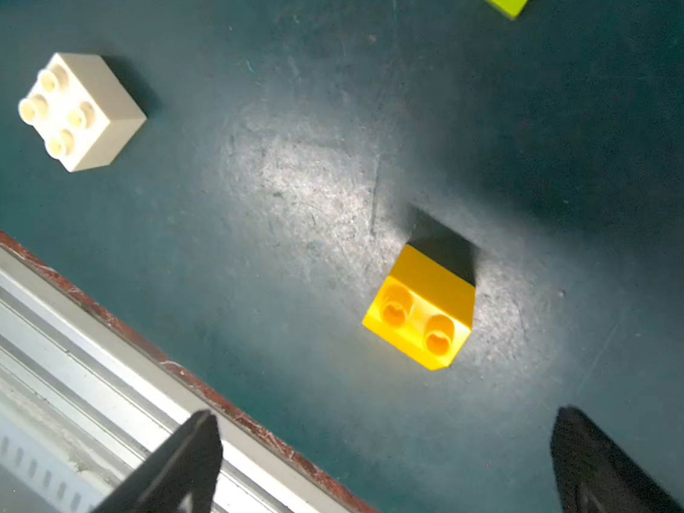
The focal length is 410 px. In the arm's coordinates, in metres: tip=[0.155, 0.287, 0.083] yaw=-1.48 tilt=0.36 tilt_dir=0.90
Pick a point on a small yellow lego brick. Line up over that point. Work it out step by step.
Small yellow lego brick: pixel (422, 306)
Where the gripper would land: (411, 341)
Offset right in the picture ≈ 0.003 m
Offset up in the picture ≈ 0.012 m
Picture right, in the arm's axes = (cos(yaw), sin(yaw)) = (cos(-1.48), sin(-1.48)) = (0.091, -0.996)
Picture up, in the arm's axes = (-sin(yaw), cos(yaw)) = (0.996, 0.091)
Move = offset right * picture right + offset up * picture up = 0.003 * (0.091, -0.996) + 0.012 * (0.996, 0.091) = (0.012, -0.002) m
New position = tip + move = (0.155, 0.287) + (0.012, -0.002) = (0.167, 0.285) m
Distance to move = sqrt(0.012^2 + (-0.002)^2) = 0.012 m
Already lined up (within 0.02 m)? 0.012 < 0.02, so yes
